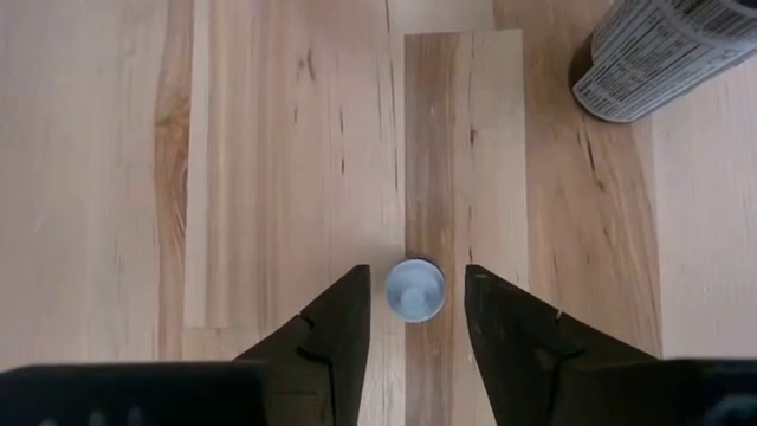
Question: Looking at this photo, what's the depth of the whitish cap? Roughly is fine. Reply in plain English.
Answer: Approximately 11 cm.

Question: More than 0.7 cm wide: is that true of the whitish cap? Reply YES or NO.
Answer: YES

